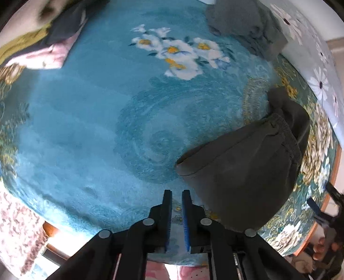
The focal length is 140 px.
**Depth difference? point (229, 82) vs. point (127, 119). (in cm) Digits only.**
3.0

**what is the distance from camera to the dark grey garment at (246, 169) minus the distance to point (126, 242)
(in cm) Digits only.**
11.9

**What margin of depth does the floral bedspread at (107, 122) have over point (201, 244)? (in cm) Digits only.**
7.7

